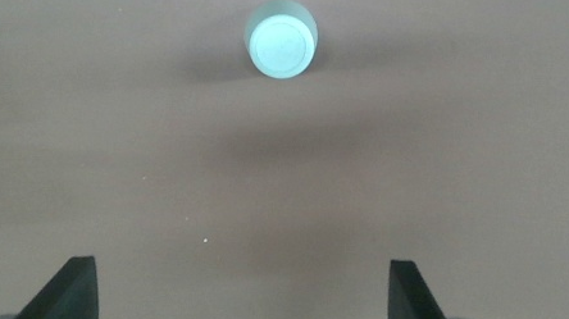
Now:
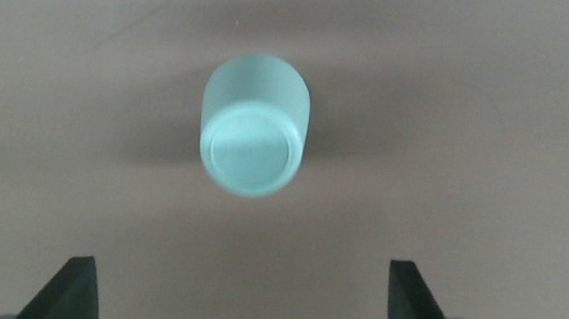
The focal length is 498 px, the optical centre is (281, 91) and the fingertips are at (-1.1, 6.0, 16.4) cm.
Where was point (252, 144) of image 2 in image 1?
[282, 41]
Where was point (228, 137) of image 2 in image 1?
[267, 37]
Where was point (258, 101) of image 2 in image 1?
[285, 15]
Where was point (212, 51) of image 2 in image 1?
out of view
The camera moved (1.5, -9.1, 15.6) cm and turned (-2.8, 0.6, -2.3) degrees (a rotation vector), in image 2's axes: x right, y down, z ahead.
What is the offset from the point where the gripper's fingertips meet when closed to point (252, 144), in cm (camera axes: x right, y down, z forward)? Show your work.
Same point in image 1: (282, 41)
Lens distortion: small
Without the rotation = (282, 41) rotated by (2.8, -0.6, 2.3) degrees = (279, 16)
Disparity in y = 16 − 144 = -128 px
Pixels from centre = 16 − 91 = -75 px
Depth = (focal length × move down − pixels from centre × move ahead) / disparity = (498 × (-9.1) − (-75) × 15.6) / (-128) = (-4531.8 − (-1170)) / (-128) = -3361.8 / (-128) = 26.3 cm
Right of the camera = (x − centre x) × depth / focal length = (252 − 281) × 26.3 / 498 = -1.5 cm
Down from the camera = (y − centre y) × depth / focal length = (144 − 91) × 26.3 / 498 = 2.8 cm
From the fingertips = (right, down, depth) − fingertips = (-1.5, 2.8, 26.3) − (-1.1, 6.0, 16.4) = (-0.4, -3.2, 9.9) cm
Between the fingers? no
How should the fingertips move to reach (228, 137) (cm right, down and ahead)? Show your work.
Same point in image 1: (267, 37)
Lens distortion: small
Without the rotation = (267, 37) rotated by (2.8, -0.6, 2.3) degrees = (264, 12)
Disparity in y = 12 − 137 = -125 px
Pixels from centre = 12 − 91 = -79 px
Depth = (focal length × move down − pixels from centre × move ahead) / disparity = (498 × (-9.1) − (-79) × 15.6) / (-125) = (-4531.8 − (-1232.4)) / (-125) = -3299.4 / (-125) = 26.4 cm
Right of the camera = (x − centre x) × depth / focal length = (228 − 281) × 26.4 / 498 = -2.8 cm
Down from the camera = (y − centre y) × depth / focal length = (137 − 91) × 26.4 / 498 = 2.4 cm
From the fingertips = (right, down, depth) − fingertips = (-2.8, 2.4, 26.4) − (-1.1, 6.0, 16.4) = (-1.7, -3.6, 10.0) cm
Between the fingers? no
